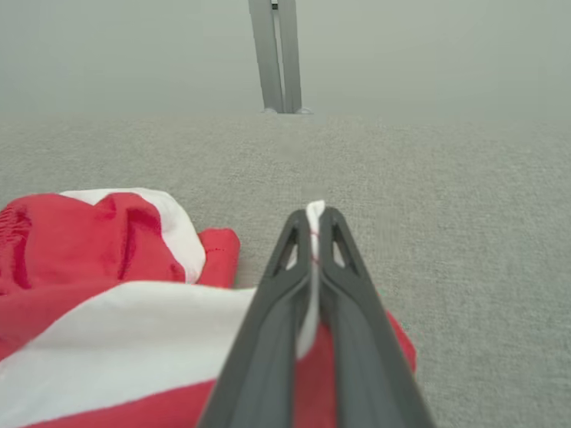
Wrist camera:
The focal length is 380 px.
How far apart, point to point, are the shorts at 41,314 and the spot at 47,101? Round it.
Straight line: 86 cm.
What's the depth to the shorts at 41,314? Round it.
Around 15 cm.
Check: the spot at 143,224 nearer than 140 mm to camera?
no
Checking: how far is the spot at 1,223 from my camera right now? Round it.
Estimated at 22 cm.
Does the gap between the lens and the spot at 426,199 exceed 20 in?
no
